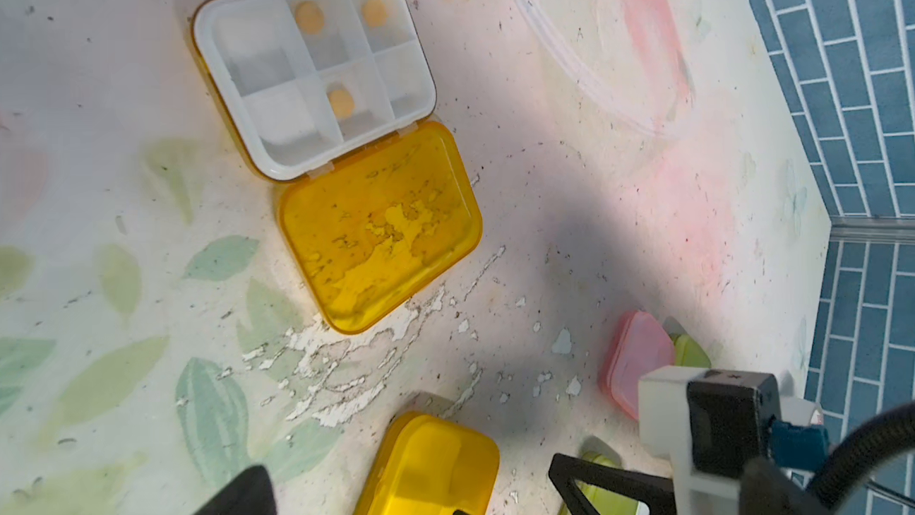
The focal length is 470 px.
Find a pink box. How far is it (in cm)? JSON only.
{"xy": [642, 348], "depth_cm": 37.9}
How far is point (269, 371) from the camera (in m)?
0.204
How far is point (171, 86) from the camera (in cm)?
17.9
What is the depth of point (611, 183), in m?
0.378
